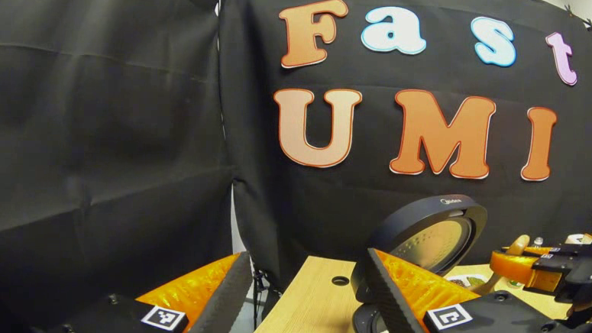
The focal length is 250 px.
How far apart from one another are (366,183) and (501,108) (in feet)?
1.977

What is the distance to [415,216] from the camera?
28.2 centimetres

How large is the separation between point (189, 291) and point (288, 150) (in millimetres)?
883

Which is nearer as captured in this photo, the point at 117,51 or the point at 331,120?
the point at 117,51

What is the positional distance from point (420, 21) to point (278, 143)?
802 mm

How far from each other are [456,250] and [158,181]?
80.3 cm

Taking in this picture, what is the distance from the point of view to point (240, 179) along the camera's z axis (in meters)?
1.078

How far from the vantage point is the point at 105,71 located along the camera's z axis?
1.486ft

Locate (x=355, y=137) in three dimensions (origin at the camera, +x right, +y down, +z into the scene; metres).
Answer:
(0.211, -0.113, 0.839)

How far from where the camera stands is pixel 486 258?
2.284 ft

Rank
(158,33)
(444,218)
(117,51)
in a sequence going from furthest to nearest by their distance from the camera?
(158,33) → (117,51) → (444,218)

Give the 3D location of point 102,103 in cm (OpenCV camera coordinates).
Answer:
(-50.3, -17.2, 46.6)

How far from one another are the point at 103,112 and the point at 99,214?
0.295m

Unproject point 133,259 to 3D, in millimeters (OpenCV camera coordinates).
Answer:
(-465, 310, 540)

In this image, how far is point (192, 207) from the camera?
32.60 inches

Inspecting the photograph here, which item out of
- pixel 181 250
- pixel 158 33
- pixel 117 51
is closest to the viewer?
pixel 117 51

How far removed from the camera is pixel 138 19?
1.662ft

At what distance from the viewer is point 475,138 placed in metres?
0.668

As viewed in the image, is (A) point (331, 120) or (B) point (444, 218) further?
(A) point (331, 120)

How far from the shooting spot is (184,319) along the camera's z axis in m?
0.072

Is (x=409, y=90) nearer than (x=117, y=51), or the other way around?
(x=117, y=51)

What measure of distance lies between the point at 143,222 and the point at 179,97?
0.495 m

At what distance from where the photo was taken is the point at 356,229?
0.900 m
